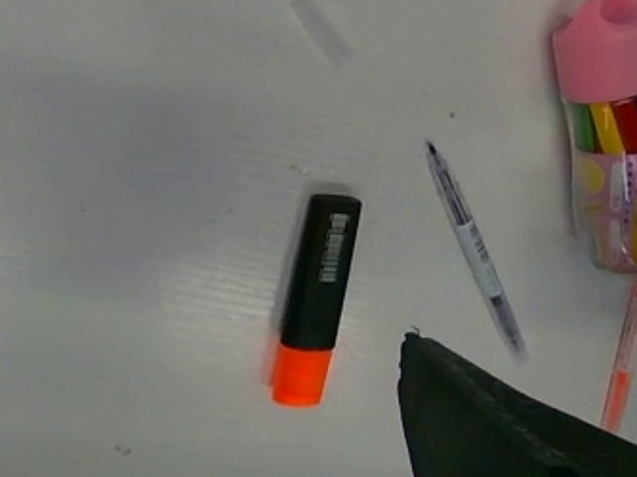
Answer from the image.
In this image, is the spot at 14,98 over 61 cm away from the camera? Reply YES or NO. NO
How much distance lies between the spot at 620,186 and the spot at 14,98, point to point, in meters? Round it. approximately 0.27 m
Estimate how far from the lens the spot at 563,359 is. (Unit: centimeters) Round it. approximately 44 cm
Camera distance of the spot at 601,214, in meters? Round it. approximately 0.37 m
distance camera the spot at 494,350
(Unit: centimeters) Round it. approximately 42 cm
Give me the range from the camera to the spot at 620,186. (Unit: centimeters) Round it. approximately 36 cm
